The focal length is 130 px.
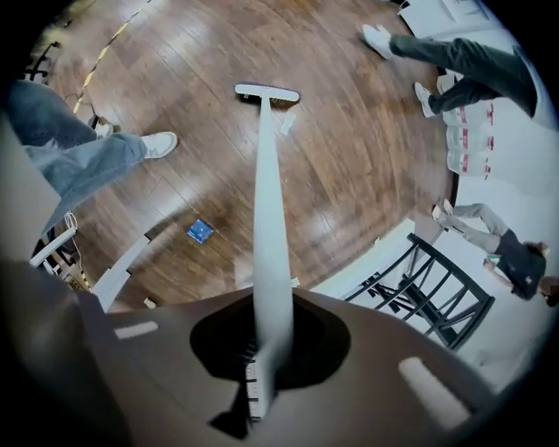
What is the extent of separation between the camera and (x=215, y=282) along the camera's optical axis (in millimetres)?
812

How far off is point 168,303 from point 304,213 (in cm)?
137.0

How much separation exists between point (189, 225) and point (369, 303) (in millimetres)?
5450

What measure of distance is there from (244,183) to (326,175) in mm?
397

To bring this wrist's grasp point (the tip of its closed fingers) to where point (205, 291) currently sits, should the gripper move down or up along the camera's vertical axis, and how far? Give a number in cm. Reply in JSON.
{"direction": "down", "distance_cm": 47.6}

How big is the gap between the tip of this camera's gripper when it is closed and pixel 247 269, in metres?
0.762

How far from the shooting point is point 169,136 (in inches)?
15.80

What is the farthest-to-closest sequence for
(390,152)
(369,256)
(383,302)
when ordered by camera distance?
(369,256) → (383,302) → (390,152)

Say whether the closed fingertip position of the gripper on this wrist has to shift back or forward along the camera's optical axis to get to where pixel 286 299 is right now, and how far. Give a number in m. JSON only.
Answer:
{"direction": "back", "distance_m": 0.025}

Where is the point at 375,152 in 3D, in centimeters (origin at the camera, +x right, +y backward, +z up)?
(55.8, -59.5, 38.3)

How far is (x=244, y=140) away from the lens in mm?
488

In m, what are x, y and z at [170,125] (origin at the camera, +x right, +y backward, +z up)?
(-0.446, -0.392, 0.400)

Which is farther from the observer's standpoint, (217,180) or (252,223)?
(252,223)

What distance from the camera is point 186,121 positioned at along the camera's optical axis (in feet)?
1.324

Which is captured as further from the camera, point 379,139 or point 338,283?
point 338,283

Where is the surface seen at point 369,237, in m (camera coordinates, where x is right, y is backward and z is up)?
(0.711, -0.888, -0.138)

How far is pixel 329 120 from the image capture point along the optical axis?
0.495 m

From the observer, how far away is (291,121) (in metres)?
0.481

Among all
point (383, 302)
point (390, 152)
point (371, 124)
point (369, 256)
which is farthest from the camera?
point (369, 256)

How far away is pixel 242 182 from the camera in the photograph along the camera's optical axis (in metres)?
0.566

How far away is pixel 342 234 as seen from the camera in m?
0.812

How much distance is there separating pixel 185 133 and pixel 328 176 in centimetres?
68.6

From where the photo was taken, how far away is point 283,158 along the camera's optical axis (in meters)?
0.548

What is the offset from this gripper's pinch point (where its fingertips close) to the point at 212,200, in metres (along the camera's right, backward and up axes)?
(-0.290, -0.468, 0.144)

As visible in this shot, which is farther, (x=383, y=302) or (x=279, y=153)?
(x=383, y=302)

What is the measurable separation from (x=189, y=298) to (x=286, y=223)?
983 millimetres

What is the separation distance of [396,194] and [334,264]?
712mm
